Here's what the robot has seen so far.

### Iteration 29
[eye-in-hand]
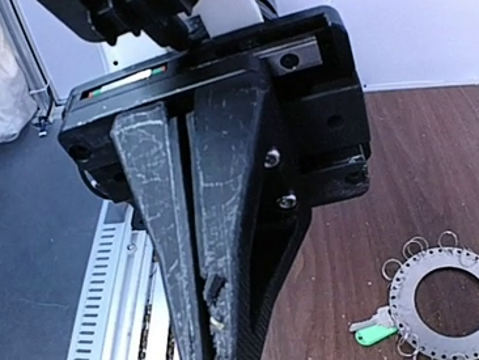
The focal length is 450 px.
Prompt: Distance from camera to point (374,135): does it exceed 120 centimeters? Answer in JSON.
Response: {"estimate": false}


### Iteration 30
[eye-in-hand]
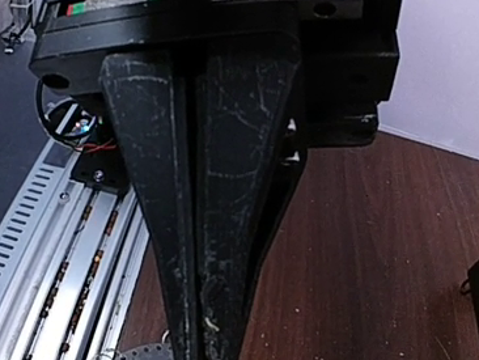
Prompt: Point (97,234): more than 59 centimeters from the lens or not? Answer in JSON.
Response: {"estimate": false}


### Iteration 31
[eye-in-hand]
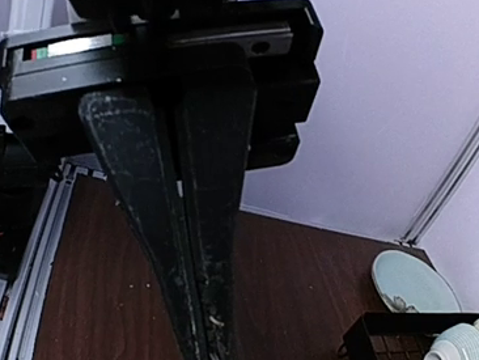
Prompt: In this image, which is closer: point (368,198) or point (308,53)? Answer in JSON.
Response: {"estimate": "point (308,53)"}

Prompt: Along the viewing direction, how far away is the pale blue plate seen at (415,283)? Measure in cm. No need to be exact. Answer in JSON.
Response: {"estimate_cm": 75}

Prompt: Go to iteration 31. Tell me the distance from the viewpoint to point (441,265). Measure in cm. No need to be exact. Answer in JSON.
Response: {"estimate_cm": 84}


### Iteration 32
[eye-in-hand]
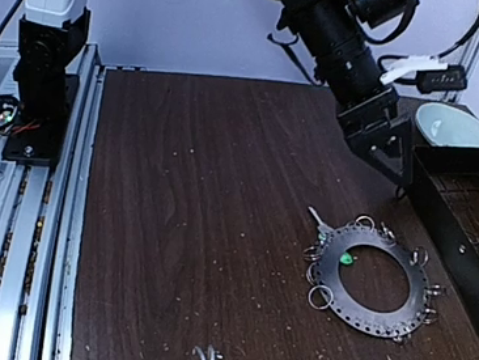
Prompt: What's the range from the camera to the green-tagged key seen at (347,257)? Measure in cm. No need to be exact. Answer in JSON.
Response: {"estimate_cm": 46}

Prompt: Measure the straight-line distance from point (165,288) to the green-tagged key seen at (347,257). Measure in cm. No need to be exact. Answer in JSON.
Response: {"estimate_cm": 20}


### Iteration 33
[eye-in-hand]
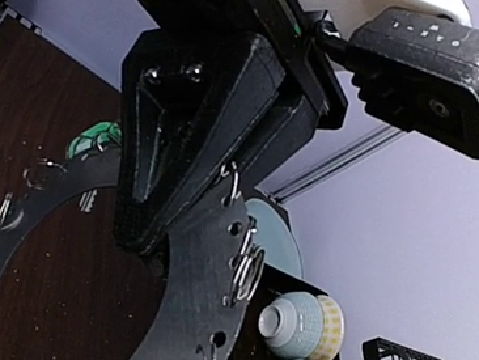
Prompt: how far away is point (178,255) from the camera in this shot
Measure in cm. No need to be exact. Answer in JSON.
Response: {"estimate_cm": 13}

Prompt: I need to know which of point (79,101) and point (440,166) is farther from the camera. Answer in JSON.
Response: {"estimate": "point (440,166)"}

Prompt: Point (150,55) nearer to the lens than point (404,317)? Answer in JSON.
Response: {"estimate": true}

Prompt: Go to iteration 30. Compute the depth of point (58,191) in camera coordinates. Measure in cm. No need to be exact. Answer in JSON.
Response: {"estimate_cm": 47}

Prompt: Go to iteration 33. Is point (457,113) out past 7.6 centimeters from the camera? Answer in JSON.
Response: {"estimate": true}

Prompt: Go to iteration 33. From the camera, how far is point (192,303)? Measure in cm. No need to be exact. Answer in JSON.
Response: {"estimate_cm": 12}

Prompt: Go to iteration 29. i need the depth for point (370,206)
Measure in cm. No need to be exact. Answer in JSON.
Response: {"estimate_cm": 52}

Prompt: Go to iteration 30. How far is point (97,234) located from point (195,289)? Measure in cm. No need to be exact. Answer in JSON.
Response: {"estimate_cm": 38}

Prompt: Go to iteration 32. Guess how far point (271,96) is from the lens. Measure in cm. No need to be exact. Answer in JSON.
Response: {"estimate_cm": 69}

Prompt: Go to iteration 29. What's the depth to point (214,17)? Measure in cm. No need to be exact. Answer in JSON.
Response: {"estimate_cm": 13}

